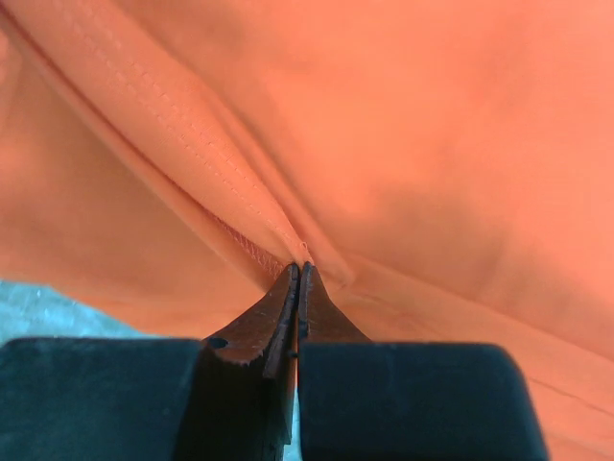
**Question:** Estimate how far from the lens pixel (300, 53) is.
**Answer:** Approximately 0.172 meters.

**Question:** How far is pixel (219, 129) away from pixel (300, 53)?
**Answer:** Approximately 0.051 meters.

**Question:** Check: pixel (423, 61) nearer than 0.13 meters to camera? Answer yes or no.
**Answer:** No.

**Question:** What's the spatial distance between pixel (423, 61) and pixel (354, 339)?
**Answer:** Approximately 0.141 meters.

